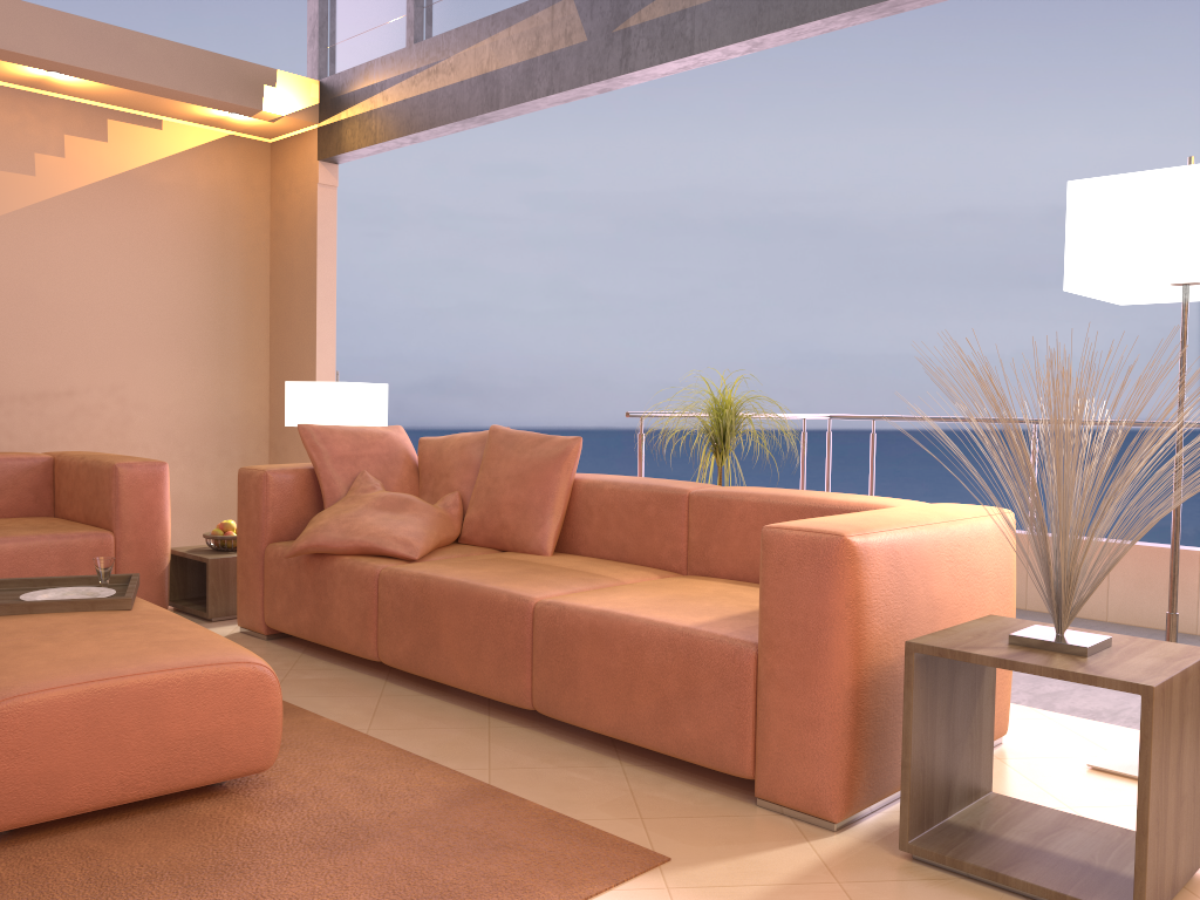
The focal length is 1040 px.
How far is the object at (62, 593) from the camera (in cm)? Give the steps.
Edges: (20, 595), (116, 592)
Physical size ≈ 26.8 cm
Size in the image = √((116 − 20)² + (595 − 592)²) = 96 px
Distance from the camera = focal length × physical size / size in the image = 1040 × 26.8 / 96 = 290.3 cm
